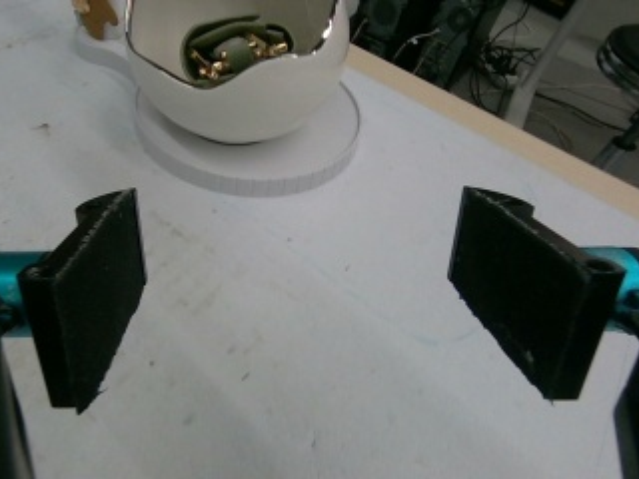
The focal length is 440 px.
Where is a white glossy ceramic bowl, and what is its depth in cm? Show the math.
Location: (256, 106)
Endpoints: (132, 71), (340, 71)
Apparent span = 340 - 132 = 208 px
Physical span ≈ 11.9 cm
Depth = focal length · physical span / apparent span = 440 · 11.9 / 208 = 25.2 cm
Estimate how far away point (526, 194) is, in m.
0.31
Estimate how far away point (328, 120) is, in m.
0.32
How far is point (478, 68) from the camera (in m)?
1.69
